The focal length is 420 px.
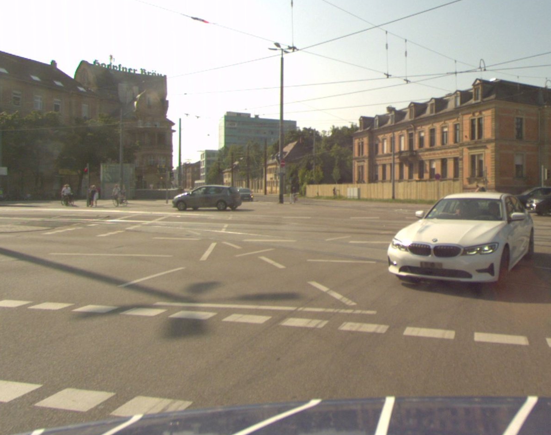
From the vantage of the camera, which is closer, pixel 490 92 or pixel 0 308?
pixel 0 308

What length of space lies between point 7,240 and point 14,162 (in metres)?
49.1

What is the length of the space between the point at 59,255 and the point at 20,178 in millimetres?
60992

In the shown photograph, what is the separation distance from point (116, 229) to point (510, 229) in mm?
15552

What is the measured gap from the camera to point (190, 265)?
9.89m

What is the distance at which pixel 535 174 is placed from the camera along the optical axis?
41492 millimetres

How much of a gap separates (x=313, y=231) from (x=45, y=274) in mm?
8434

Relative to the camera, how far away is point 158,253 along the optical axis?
1164 centimetres

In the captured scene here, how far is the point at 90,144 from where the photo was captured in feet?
208

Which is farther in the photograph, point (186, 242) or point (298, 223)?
point (298, 223)

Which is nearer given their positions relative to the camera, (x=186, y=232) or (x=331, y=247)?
(x=331, y=247)

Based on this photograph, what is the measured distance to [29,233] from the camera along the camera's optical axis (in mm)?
17293

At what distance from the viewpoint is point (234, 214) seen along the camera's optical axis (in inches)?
1015

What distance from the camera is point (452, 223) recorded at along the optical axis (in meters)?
8.39

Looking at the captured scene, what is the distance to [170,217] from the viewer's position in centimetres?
2452

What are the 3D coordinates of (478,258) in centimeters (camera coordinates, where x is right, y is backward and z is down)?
(315, -602, 67)

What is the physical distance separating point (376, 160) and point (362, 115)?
891 centimetres

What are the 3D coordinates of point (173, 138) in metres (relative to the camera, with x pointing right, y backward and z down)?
(-17.53, -86.24, -15.05)

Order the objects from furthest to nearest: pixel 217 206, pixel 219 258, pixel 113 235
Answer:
pixel 217 206 → pixel 113 235 → pixel 219 258

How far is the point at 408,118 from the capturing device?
2413 inches

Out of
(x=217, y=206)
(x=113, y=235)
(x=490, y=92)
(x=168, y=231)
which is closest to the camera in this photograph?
(x=113, y=235)

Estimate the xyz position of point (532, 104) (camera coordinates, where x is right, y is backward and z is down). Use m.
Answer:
(28.31, -40.32, -12.51)

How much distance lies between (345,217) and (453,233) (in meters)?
14.4
